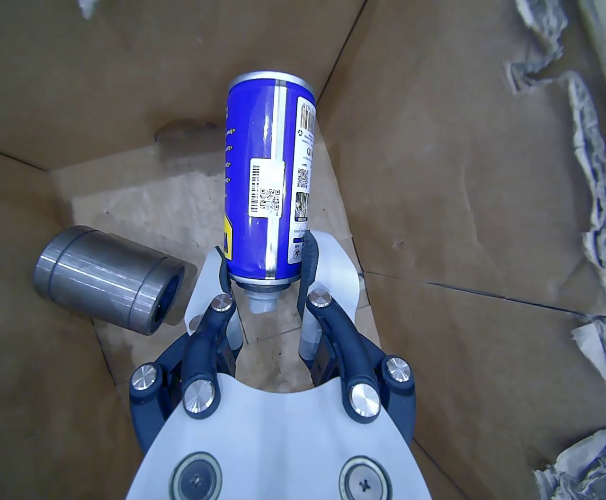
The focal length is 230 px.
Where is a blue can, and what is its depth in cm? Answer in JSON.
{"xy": [270, 119], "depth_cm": 9.5}
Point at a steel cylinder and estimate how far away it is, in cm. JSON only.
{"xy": [125, 283], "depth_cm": 13.2}
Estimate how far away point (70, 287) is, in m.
0.134
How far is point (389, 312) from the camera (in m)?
0.174
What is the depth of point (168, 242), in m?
0.180
